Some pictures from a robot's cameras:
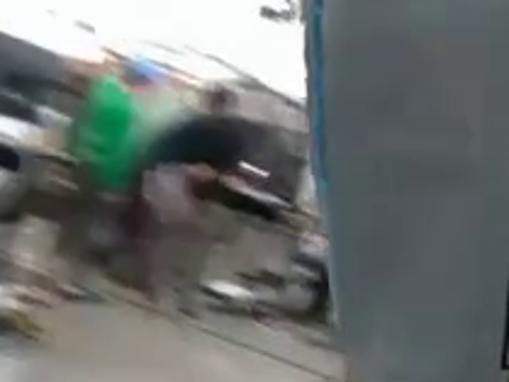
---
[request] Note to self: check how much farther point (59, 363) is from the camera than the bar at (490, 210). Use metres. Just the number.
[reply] 4.1
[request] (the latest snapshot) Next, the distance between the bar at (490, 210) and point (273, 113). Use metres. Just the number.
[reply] 5.1
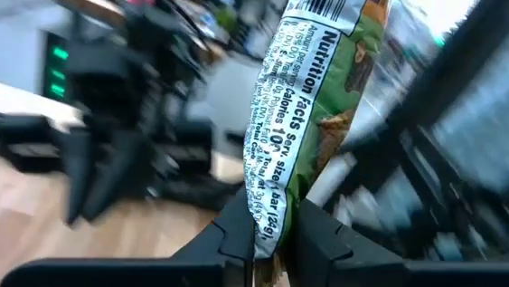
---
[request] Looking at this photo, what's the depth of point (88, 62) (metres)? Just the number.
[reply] 0.2
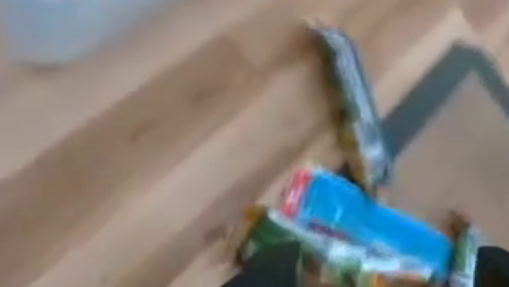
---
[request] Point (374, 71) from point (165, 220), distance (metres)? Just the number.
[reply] 0.2
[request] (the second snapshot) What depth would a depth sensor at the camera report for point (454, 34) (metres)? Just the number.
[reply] 0.4
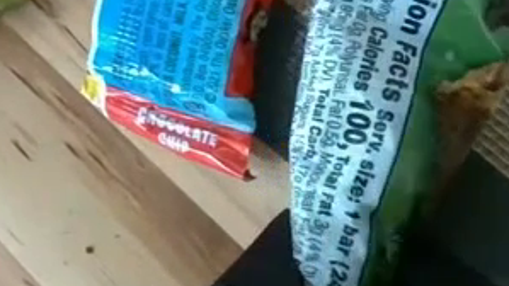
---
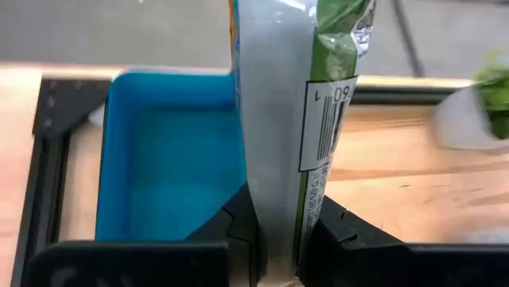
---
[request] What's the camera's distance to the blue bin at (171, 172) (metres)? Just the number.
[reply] 0.3
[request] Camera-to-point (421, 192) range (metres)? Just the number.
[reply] 0.3
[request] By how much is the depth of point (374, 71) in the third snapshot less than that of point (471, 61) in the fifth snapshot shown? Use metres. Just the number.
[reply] 1.1
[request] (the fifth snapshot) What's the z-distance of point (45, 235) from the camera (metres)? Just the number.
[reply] 0.2
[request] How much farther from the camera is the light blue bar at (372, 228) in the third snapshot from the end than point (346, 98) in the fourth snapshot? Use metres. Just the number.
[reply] 0.2
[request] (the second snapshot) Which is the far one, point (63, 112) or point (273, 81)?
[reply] point (63, 112)
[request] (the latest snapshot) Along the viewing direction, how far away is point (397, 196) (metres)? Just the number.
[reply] 0.3
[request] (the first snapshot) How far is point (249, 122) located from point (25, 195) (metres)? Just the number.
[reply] 1.4
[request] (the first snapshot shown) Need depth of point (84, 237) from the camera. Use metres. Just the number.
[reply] 4.9
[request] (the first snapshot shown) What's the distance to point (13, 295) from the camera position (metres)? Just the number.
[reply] 4.7
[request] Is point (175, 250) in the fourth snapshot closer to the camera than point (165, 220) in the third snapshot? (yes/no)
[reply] yes
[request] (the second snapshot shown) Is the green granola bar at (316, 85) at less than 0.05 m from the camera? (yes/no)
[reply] no
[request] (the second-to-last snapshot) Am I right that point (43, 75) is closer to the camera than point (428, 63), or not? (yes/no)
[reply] no
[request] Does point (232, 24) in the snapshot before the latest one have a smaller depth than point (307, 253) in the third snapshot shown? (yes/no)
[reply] yes
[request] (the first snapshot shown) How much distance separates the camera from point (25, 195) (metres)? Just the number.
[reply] 4.8
